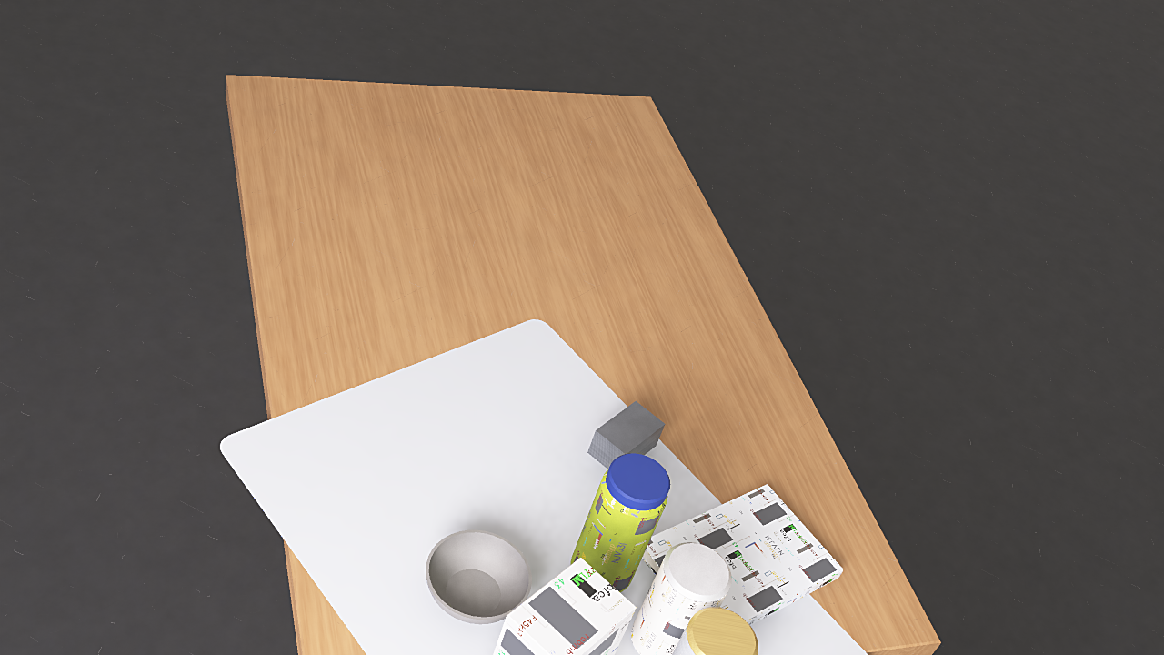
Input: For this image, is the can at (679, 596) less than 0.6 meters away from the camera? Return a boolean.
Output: False
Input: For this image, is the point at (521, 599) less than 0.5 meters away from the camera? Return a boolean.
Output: False
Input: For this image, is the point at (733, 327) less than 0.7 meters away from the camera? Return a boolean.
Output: False
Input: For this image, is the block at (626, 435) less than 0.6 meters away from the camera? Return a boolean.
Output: False
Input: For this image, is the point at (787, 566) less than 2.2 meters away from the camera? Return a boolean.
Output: True
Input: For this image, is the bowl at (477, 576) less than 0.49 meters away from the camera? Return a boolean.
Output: False
